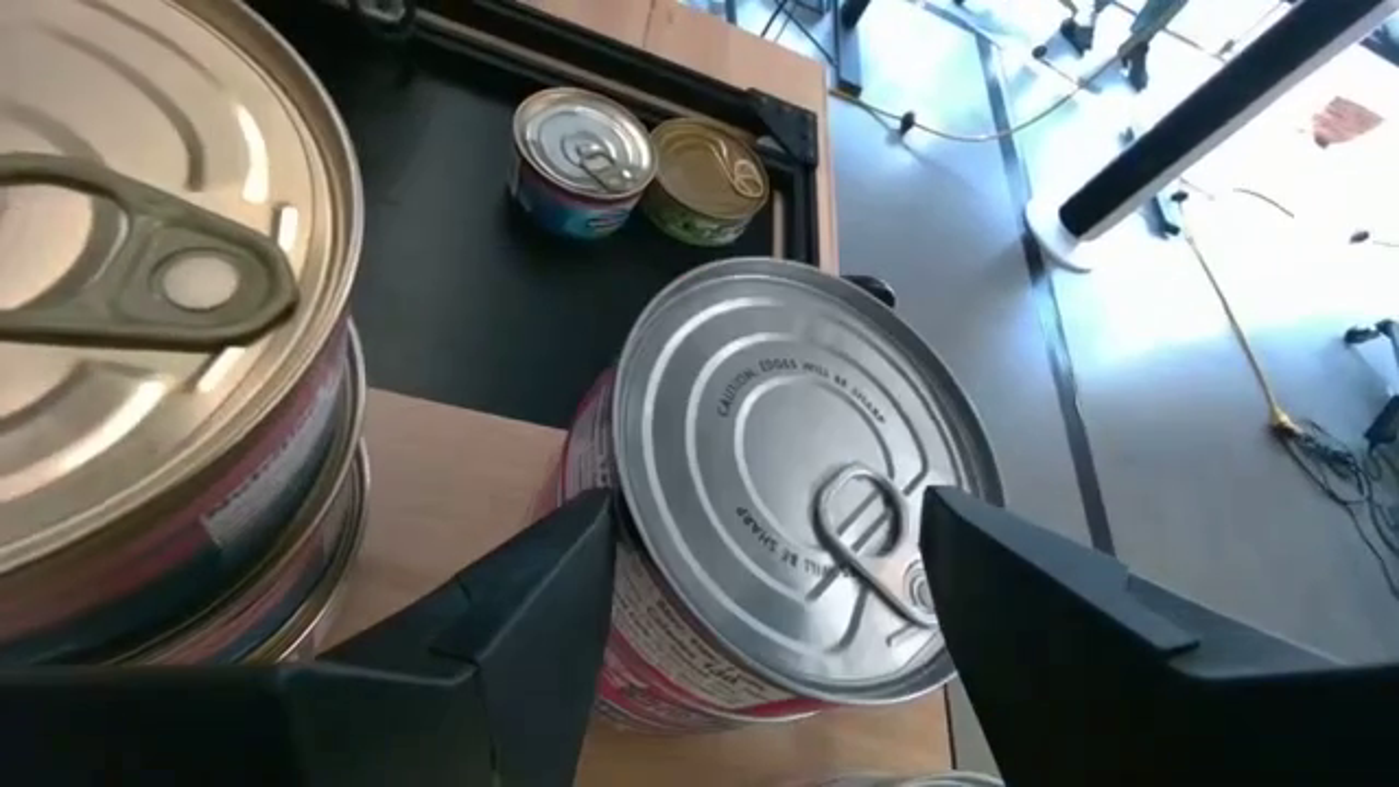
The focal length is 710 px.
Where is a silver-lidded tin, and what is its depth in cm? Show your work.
Location: (584, 156)
Edges: (513, 158), (655, 168)
Size in pixels = sqrt((655 - 513)^2 + (168 - 158)^2) = 142 px
True size: about 8.4 cm
Depth = focal length * true size / size in pixels = 710 * 8.4 / 142 = 42.0 cm
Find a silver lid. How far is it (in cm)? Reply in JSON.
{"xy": [794, 418], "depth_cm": 13.5}
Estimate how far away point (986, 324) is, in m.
1.938
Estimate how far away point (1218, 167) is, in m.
2.974
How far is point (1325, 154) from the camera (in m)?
3.515
